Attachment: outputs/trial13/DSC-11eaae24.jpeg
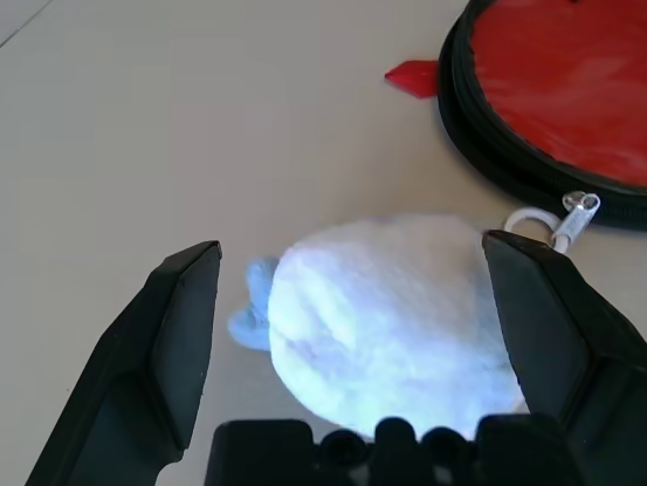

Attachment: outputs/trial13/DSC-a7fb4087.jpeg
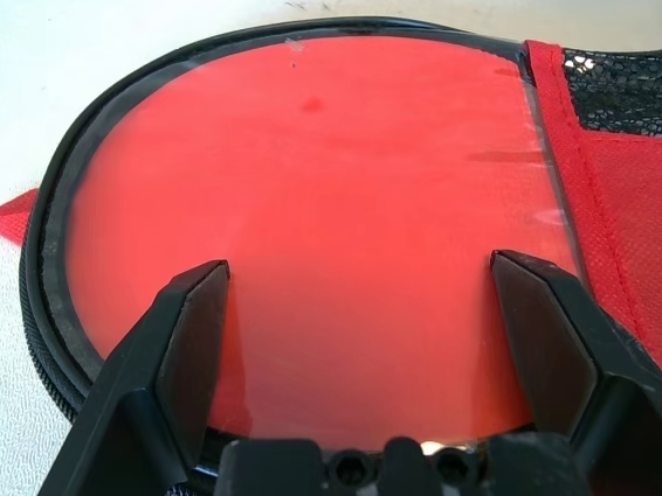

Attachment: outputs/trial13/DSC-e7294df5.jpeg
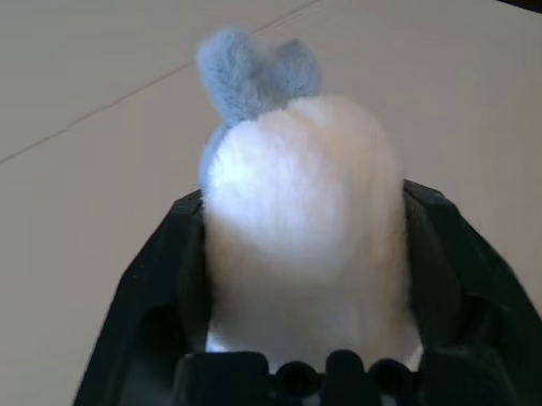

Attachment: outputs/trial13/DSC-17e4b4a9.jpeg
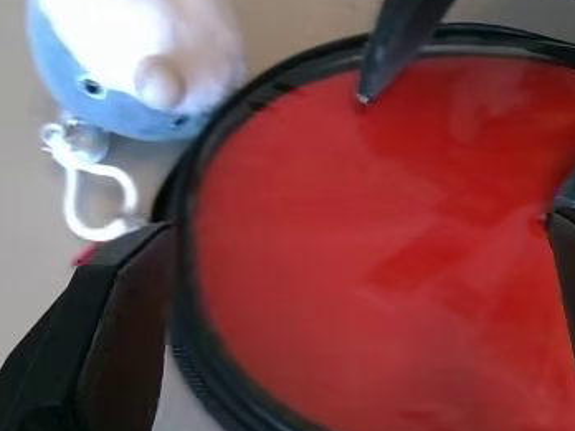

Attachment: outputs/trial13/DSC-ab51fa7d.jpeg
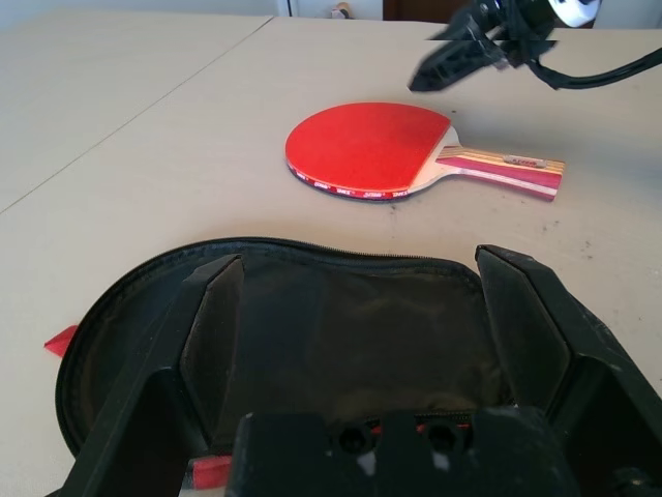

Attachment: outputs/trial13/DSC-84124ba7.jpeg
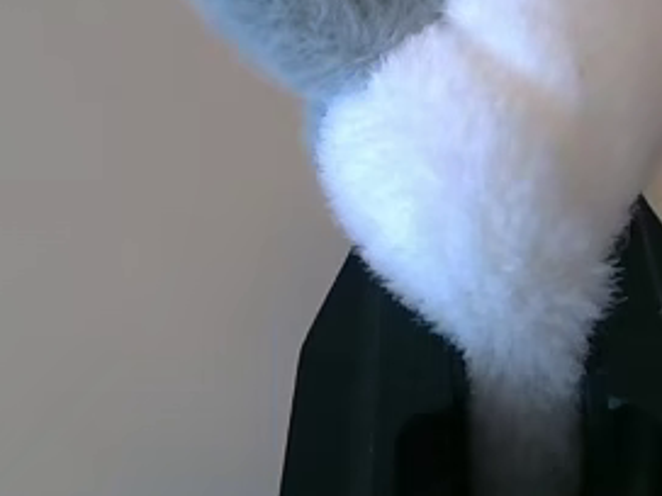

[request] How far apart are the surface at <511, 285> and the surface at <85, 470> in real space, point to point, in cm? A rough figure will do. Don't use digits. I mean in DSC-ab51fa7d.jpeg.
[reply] Nine centimetres.
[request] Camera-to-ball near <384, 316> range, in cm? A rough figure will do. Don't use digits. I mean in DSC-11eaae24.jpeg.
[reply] Thirteen centimetres.
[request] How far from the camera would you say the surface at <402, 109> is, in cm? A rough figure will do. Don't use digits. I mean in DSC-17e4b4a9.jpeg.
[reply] Twenty-four centimetres.
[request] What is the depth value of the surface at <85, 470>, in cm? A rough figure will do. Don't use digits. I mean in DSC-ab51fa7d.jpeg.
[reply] Six centimetres.
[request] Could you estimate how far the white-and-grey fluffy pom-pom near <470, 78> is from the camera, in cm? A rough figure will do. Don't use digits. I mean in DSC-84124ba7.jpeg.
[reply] Nine centimetres.
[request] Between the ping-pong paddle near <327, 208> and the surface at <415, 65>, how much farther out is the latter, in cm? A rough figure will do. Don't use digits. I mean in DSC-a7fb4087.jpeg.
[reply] Three centimetres.
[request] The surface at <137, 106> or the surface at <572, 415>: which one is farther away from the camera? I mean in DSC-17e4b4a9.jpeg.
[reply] The surface at <137, 106>.
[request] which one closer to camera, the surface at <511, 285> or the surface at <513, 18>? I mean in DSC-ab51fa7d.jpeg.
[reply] The surface at <511, 285>.
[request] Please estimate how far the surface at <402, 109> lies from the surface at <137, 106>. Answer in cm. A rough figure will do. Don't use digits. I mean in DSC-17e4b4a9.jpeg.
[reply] Nine centimetres.
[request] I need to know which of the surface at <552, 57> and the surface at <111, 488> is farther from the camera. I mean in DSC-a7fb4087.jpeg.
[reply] The surface at <552, 57>.
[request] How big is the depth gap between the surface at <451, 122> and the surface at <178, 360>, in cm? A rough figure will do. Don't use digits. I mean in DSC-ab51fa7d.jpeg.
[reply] Thirty-five centimetres.
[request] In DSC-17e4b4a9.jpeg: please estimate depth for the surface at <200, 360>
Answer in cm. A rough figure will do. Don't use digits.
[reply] Eighteen centimetres.
